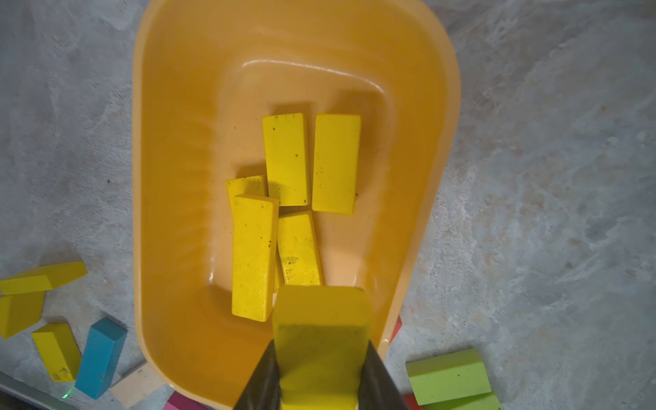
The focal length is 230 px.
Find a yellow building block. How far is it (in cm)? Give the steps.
Location: (285, 141)
Endpoints: (266, 162), (308, 158)
Size in pixels = √((308 − 266)² + (162 − 158)²) = 42 px
Physical size ≈ 3.0 cm
Depth = focal length × physical size ÷ size in pixels = 230 × 3.0 ÷ 42 = 16.4 cm
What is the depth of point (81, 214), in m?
0.225
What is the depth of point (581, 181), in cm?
16.2
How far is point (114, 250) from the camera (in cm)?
22.9
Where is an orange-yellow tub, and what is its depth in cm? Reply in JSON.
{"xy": [233, 63], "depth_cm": 16.2}
